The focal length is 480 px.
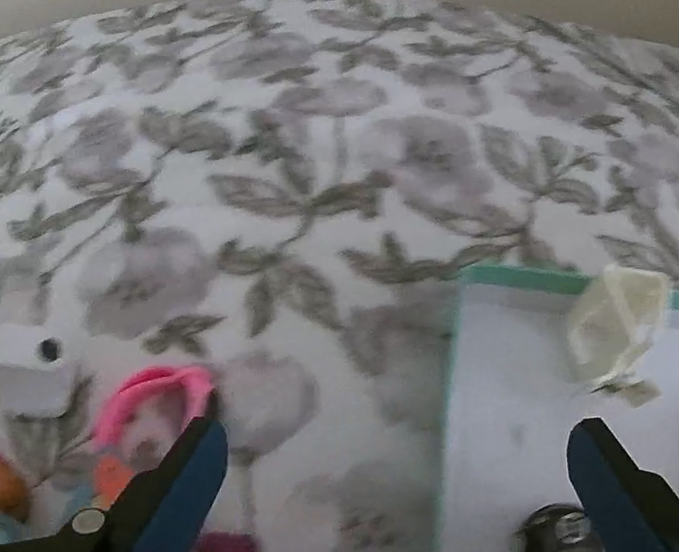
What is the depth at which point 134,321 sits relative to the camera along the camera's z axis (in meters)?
0.217

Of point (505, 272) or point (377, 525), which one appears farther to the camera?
point (505, 272)

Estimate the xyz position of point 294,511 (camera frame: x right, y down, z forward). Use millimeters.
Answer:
(-20, 93, 173)

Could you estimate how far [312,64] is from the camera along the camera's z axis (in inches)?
12.30

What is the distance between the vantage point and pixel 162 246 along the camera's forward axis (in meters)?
0.237

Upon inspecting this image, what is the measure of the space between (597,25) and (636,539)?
1.611 feet

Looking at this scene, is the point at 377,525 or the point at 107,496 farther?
the point at 377,525

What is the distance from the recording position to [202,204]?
24.9 cm

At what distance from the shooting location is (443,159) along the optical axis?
261mm

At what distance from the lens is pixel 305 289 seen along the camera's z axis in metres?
0.223

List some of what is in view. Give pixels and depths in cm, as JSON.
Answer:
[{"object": "teal-rimmed white tray", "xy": [513, 409], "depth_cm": 18.8}, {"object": "cream plastic clip", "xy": [618, 333], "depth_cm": 15.7}]

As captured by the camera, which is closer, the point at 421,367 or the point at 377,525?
the point at 377,525

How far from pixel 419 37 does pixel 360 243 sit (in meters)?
0.200

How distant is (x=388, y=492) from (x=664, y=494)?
0.405 ft

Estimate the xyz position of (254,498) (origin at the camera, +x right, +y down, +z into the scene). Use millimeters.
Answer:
(-36, 89, 176)

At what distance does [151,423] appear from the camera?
192 millimetres

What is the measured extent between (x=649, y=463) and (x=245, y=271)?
8.33 inches

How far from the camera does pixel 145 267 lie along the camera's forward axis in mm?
231
